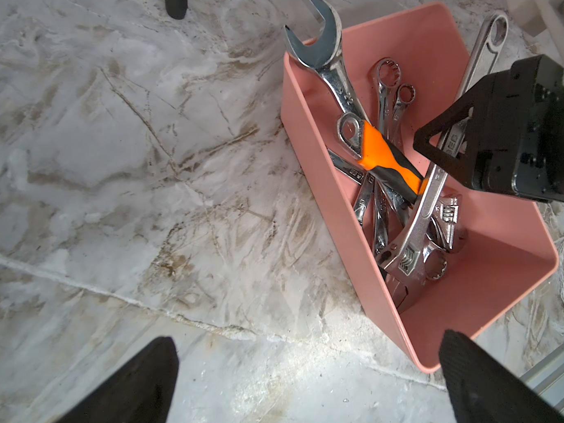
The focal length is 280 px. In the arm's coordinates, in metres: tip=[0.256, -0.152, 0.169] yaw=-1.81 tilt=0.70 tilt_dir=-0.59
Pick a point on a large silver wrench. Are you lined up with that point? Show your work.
Large silver wrench: at (400, 261)
Where the gripper would land if lowered vertically: (260, 287)
Offset right in the picture ~ 0.111 m
Offset up in the picture ~ 0.021 m
Picture right, in the arm's axes = (cos(yaw), sin(yaw)) = (cos(-1.81), sin(-1.81)) = (-0.237, -0.972)
Picture up, in the arm's axes = (-sin(yaw), cos(yaw)) = (0.972, -0.237)
Move = offset right * picture right + offset up * picture up = 0.111 * (-0.237, -0.972) + 0.021 * (0.972, -0.237) = (-0.006, -0.113) m
Goal = tip + move = (0.256, -0.152) + (-0.006, -0.113) = (0.250, -0.265) m
Distance to move = sqrt((-0.006)**2 + (-0.113)**2) = 0.113 m
Lined up (within 0.02 m)? 0.113 >= 0.02, so no
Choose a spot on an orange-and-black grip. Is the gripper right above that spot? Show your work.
Orange-and-black grip: at (383, 160)
Where the gripper would land if lowered vertically: (260, 287)
Offset right in the picture ~ 0.080 m
Offset up in the picture ~ 0.091 m
Picture right, in the arm's axes = (cos(yaw), sin(yaw)) = (cos(-1.81), sin(-1.81)) = (-0.237, -0.972)
Picture up, in the arm's axes = (-sin(yaw), cos(yaw)) = (0.972, -0.237)
Move = offset right * picture right + offset up * picture up = 0.080 * (-0.237, -0.972) + 0.091 * (0.972, -0.237) = (0.069, -0.099) m
Goal = tip + move = (0.256, -0.152) + (0.069, -0.099) = (0.325, -0.251) m
Distance to move = sqrt(0.069**2 + (-0.099)**2) = 0.121 m
Lined up (within 0.02 m)? 0.121 >= 0.02, so no
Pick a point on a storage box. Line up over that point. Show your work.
Storage box: at (506, 259)
Where the gripper would land if lowered vertically: (260, 287)
Offset right in the picture ~ 0.211 m
Offset up in the picture ~ 0.021 m
Picture right, in the arm's axes = (cos(yaw), sin(yaw)) = (cos(-1.81), sin(-1.81)) = (-0.237, -0.972)
Picture up, in the arm's axes = (-sin(yaw), cos(yaw)) = (0.972, -0.237)
Move = offset right * picture right + offset up * picture up = 0.211 * (-0.237, -0.972) + 0.021 * (0.972, -0.237) = (-0.030, -0.210) m
Goal = tip + move = (0.256, -0.152) + (-0.030, -0.210) = (0.226, -0.362) m
Distance to move = sqrt((-0.030)**2 + (-0.210)**2) = 0.212 m
Lined up already (within 0.02 m)? 0.212 >= 0.02, so no
